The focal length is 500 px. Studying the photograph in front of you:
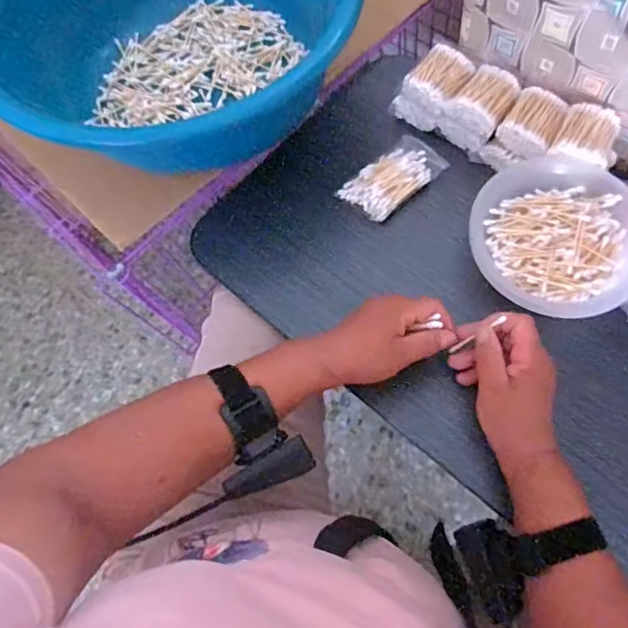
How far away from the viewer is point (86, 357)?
1147 mm

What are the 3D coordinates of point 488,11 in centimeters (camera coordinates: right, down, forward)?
(18.9, -32.6, 50.2)

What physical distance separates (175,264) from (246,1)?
1.977 ft

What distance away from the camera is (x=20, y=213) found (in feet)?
4.350

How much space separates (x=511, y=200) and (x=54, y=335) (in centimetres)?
103.0

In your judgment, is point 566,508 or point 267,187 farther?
point 267,187

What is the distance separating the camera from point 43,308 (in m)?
1.205

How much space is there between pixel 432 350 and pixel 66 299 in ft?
3.255

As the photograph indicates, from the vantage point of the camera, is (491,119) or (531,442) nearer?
(531,442)

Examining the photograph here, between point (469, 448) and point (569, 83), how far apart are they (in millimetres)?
400

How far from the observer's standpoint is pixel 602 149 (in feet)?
1.563

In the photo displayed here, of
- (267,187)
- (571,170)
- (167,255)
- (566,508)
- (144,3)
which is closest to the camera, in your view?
(566,508)

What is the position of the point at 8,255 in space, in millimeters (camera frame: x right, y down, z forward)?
(-706, -143, 1281)

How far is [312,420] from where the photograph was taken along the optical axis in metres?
0.591

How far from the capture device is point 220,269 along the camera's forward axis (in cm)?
59.4

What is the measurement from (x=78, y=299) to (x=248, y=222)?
737mm

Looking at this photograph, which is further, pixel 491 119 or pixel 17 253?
pixel 17 253

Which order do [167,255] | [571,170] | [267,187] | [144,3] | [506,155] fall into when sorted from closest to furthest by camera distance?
[571,170] → [506,155] → [267,187] → [144,3] → [167,255]

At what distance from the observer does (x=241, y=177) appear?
617mm

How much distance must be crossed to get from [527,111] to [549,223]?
13.7 cm

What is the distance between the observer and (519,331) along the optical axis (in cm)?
41.4

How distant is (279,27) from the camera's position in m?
0.671

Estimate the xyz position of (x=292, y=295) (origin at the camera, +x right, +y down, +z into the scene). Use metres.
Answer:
(-0.022, -0.023, 0.592)
